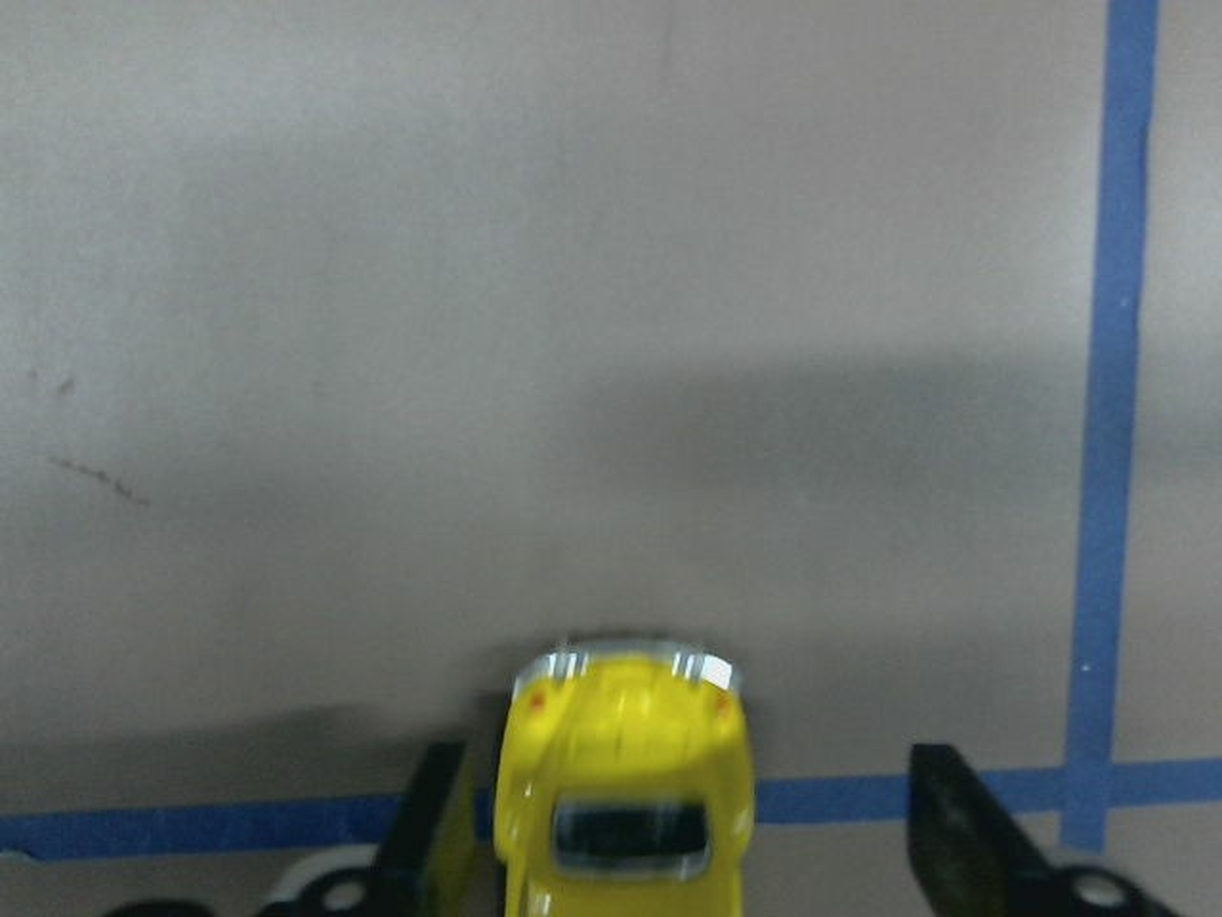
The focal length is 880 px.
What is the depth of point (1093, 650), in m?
0.18
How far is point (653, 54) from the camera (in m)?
0.16
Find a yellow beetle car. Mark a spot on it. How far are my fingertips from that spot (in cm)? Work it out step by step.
Where the fingertips would meet: pixel (684, 778), depth: about 16.0 cm
Yellow beetle car: pixel (625, 782), depth: about 15.6 cm
Ahead = object depth - fingertip depth = 15.6 - 16.0 = -0.4 cm
Right of the fingertips: about -1.1 cm
Down from the fingertips: about -0.1 cm
Distance = sqrt(ahead^2 + right^2 + down^2) = sqrt((-0.4)^2 + (-1.1)^2 + (-0.1)^2) = 1.2 cm
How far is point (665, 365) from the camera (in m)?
0.17
